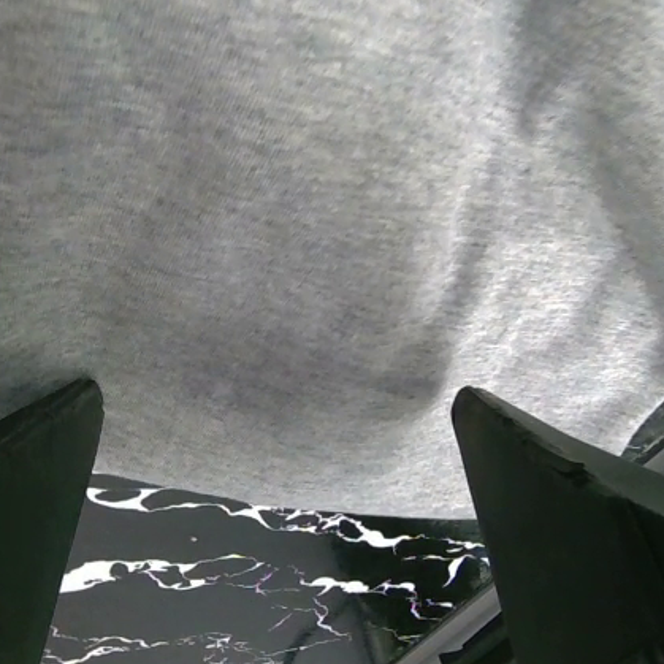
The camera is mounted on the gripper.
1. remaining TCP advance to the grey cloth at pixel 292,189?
The grey cloth at pixel 292,189: 0.7 in.
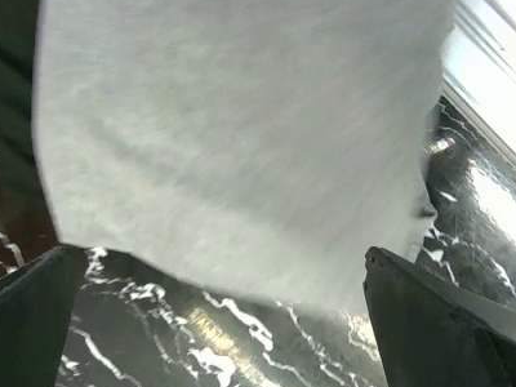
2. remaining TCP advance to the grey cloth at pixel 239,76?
The grey cloth at pixel 239,76: 6.2 in.
